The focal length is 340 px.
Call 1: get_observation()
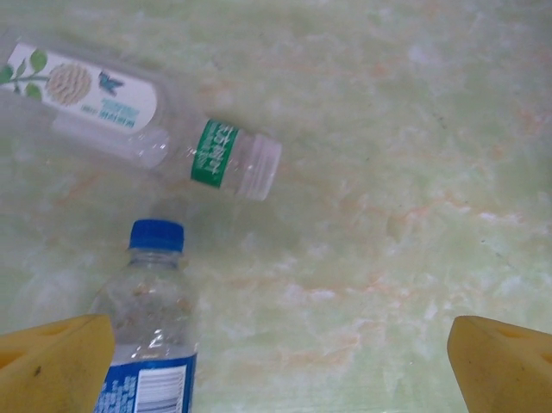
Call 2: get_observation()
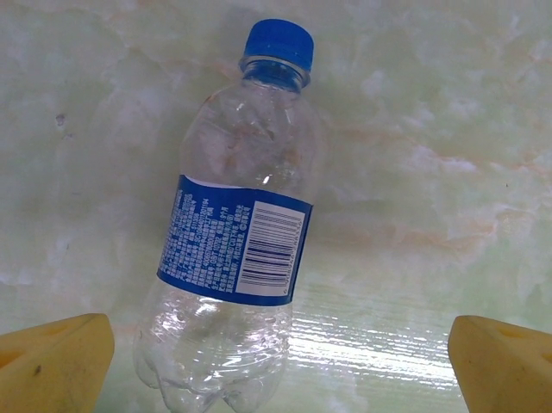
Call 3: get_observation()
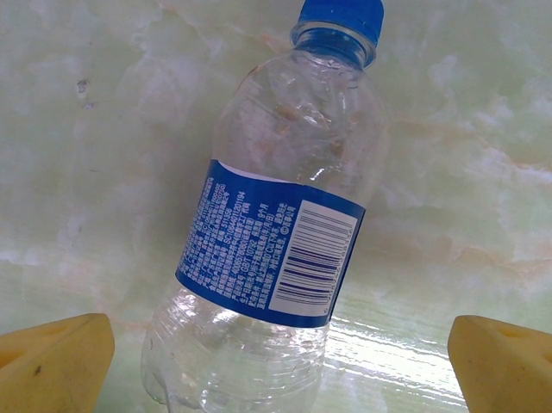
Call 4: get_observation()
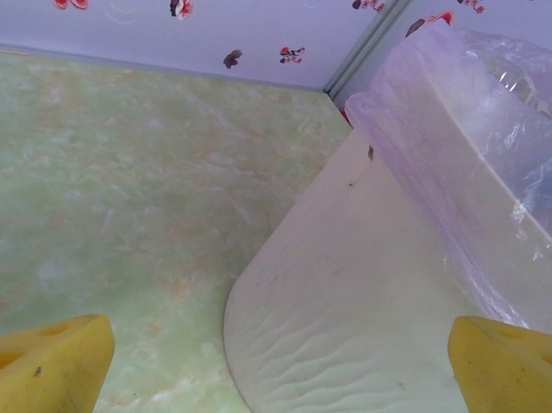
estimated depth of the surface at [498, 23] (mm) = 602
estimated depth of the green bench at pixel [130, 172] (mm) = 408
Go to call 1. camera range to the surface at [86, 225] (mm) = 217
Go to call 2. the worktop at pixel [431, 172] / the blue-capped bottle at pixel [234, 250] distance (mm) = 119
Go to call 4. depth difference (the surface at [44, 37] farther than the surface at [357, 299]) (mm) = 269
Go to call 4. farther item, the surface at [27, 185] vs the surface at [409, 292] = surface at [27, 185]
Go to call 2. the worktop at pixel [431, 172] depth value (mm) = 180
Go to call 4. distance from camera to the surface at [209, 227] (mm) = 418
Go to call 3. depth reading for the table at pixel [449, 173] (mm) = 151
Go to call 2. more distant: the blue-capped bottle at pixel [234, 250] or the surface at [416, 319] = surface at [416, 319]
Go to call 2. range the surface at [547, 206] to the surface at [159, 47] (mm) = 223
